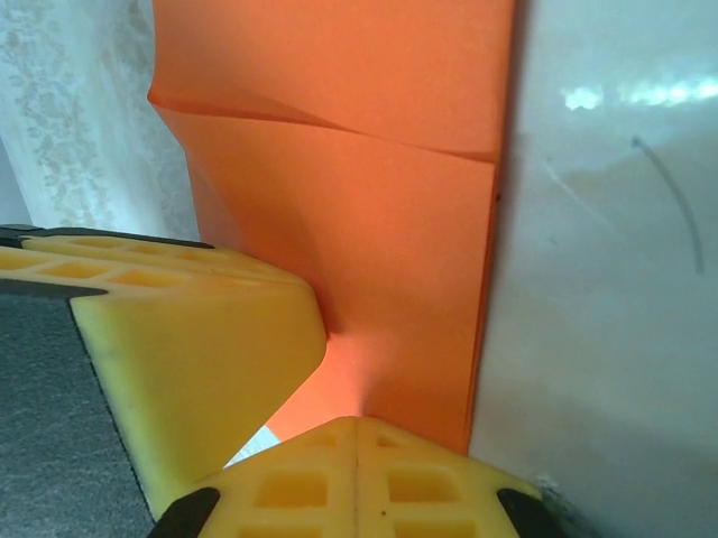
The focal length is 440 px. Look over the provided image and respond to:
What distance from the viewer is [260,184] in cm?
8.7

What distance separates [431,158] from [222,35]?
50 mm

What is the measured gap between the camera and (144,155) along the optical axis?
143mm

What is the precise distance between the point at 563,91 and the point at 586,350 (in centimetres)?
2.8

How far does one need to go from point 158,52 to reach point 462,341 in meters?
0.093

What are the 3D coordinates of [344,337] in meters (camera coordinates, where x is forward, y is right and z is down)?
(0.086, -0.003, 0.012)

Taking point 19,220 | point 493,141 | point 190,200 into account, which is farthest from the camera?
point 19,220

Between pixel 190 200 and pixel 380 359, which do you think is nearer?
pixel 380 359

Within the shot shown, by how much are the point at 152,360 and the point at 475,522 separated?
47 millimetres

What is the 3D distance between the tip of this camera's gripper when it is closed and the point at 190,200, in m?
0.081

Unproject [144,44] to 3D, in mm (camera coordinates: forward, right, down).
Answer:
(116, -57, -61)

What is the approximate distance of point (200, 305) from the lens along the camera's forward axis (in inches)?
2.44

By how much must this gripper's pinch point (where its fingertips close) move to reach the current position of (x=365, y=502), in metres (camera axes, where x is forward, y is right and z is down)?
(-0.034, 0.000, -0.004)

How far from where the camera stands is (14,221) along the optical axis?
20.28 inches

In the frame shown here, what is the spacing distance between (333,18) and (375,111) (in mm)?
14

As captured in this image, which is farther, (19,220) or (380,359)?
(19,220)

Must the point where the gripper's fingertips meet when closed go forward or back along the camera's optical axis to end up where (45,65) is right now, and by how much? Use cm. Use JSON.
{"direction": "forward", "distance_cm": 11.7}

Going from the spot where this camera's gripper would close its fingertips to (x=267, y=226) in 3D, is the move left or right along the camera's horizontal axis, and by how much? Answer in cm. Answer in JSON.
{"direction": "left", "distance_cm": 2.0}

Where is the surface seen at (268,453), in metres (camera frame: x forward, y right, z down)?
(0.074, -0.015, 0.030)

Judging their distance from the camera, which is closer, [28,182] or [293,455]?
[293,455]

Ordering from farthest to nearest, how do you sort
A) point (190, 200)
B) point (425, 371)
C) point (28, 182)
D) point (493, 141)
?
point (28, 182), point (190, 200), point (425, 371), point (493, 141)

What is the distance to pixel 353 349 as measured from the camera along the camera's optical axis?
8.5 cm

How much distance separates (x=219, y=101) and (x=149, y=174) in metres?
0.070

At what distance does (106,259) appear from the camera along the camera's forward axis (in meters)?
0.081

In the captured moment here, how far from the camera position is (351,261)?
73 mm

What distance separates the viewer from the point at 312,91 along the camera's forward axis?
0.224ft

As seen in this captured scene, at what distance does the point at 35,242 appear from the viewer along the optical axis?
0.085m
